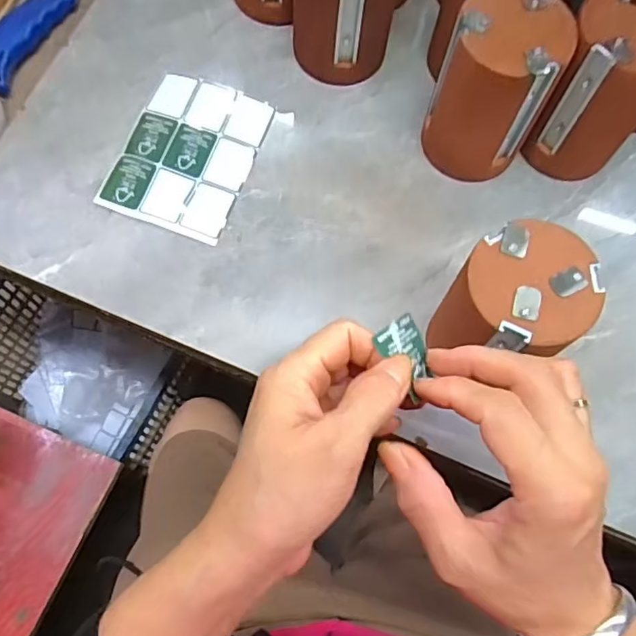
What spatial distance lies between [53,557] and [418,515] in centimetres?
51.1

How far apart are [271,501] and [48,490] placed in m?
0.493

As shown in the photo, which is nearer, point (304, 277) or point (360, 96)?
point (304, 277)

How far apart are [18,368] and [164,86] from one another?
2.435ft

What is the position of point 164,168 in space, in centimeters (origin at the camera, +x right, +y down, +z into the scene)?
(-12.5, -11.2, 45.4)

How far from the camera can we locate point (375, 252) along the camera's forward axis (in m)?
0.436

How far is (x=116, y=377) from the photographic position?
0.925 metres

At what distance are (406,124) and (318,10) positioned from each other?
106 millimetres

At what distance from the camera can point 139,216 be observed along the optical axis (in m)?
0.436

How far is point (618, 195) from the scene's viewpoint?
1.528 feet

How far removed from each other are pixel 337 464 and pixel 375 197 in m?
0.288

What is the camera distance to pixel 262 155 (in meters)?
0.467

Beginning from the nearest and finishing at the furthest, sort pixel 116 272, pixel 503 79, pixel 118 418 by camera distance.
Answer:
pixel 503 79 → pixel 116 272 → pixel 118 418

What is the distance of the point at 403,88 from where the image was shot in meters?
0.502

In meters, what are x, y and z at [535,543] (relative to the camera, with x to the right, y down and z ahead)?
(0.089, 0.094, 0.206)

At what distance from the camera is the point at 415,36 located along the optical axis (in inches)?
20.92

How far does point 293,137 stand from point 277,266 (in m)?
0.118

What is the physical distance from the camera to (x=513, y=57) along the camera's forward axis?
0.382 metres

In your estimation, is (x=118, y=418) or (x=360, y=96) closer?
(x=360, y=96)

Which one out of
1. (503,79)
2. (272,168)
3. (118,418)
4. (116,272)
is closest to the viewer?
(503,79)

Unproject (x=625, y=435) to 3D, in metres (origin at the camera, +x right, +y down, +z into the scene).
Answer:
(0.226, 0.091, 0.386)

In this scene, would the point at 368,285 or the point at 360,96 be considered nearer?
the point at 368,285

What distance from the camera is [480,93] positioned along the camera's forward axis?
0.397 m
